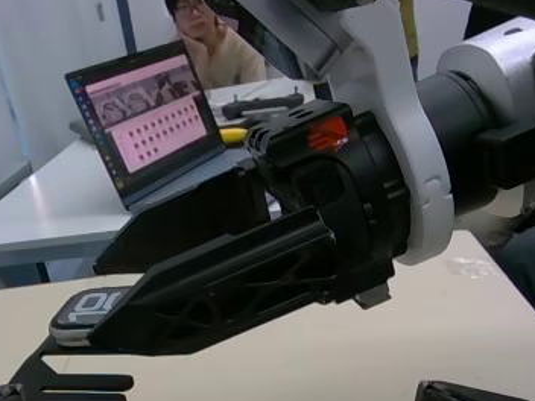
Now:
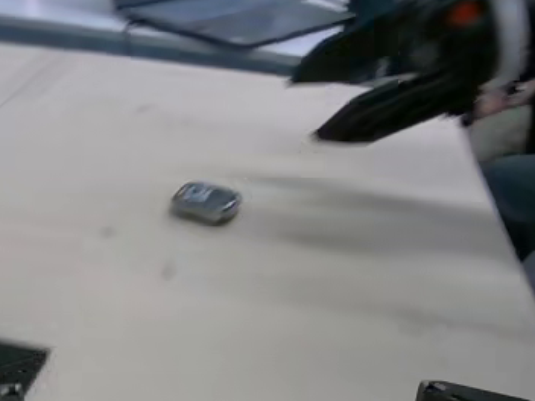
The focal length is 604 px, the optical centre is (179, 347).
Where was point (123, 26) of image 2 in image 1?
hidden
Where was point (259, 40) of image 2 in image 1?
hidden
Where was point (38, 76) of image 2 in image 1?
hidden
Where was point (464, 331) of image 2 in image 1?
out of view
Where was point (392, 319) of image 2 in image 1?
out of view
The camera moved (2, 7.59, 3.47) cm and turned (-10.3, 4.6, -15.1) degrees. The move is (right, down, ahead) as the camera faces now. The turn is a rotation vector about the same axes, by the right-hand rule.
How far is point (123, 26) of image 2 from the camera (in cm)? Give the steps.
Same point in image 1: hidden, so can't triangulate
Estimated depth ≈ 84.7 cm
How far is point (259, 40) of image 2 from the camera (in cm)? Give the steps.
Same point in image 1: hidden, so can't triangulate
Estimated depth ≈ 80.9 cm
